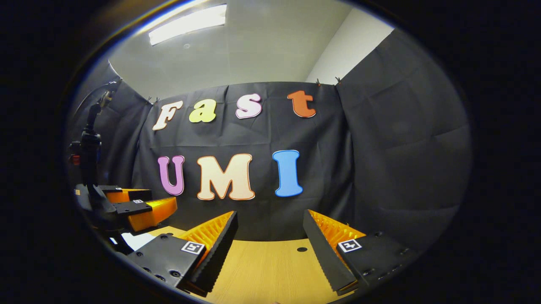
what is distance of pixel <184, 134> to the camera 35.7 in from the camera.
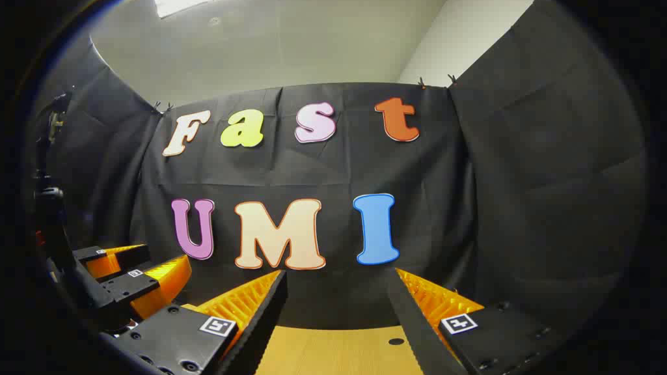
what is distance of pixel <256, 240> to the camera 29.9 in from the camera.
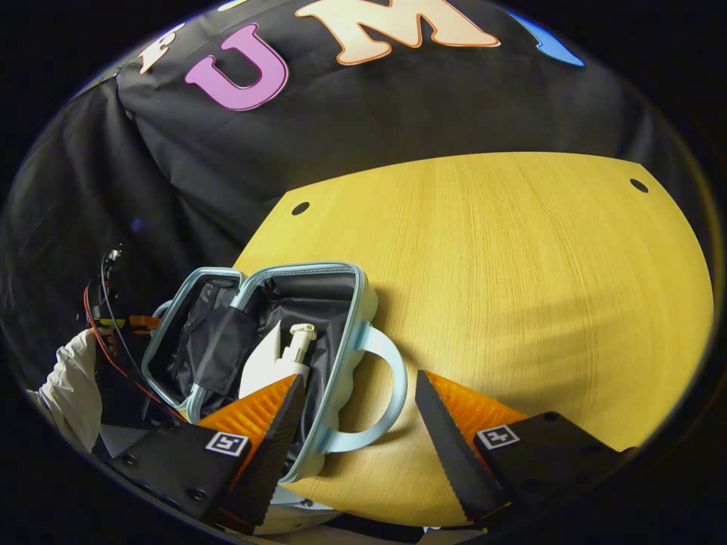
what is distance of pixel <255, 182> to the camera 28.8 in from the camera.
